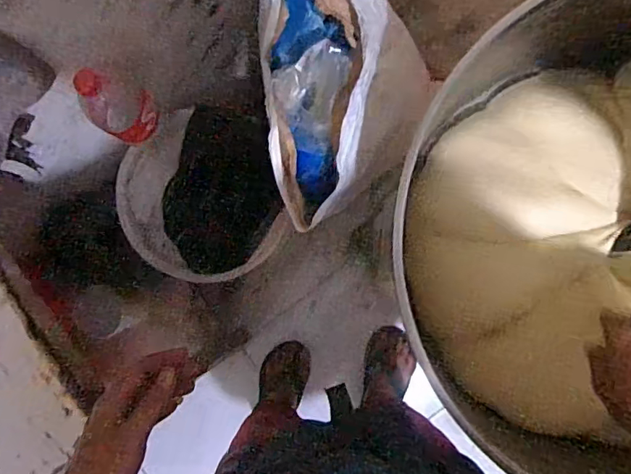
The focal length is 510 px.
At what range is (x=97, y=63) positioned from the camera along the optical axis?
0.641m

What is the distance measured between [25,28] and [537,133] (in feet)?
1.917

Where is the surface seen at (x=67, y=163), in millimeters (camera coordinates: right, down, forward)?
(-413, -122, 814)

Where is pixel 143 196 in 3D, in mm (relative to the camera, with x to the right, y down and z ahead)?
(-316, -75, 913)

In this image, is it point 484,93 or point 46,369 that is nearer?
point 46,369

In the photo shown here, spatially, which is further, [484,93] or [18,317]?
[484,93]

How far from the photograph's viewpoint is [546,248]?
23.62 inches

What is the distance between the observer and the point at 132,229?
0.916 meters

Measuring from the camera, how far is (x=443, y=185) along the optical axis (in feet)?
2.145

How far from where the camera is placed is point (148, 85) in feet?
2.412

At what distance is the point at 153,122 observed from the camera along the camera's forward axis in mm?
765

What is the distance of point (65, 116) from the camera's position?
0.767 meters

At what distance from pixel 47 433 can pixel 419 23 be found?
1.135 meters

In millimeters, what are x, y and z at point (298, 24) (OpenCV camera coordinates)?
(-24, -281, 679)

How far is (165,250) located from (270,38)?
49.0 cm

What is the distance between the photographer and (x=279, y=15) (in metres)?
0.595

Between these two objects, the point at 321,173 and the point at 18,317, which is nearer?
the point at 18,317

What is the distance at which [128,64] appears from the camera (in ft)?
2.257

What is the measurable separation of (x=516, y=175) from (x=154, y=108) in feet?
1.689

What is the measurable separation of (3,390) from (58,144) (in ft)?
1.257

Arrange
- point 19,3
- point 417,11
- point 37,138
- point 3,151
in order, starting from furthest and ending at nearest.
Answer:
point 417,11 > point 37,138 > point 3,151 > point 19,3

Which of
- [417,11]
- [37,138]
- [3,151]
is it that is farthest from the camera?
[417,11]

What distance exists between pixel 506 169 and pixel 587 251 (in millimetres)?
122
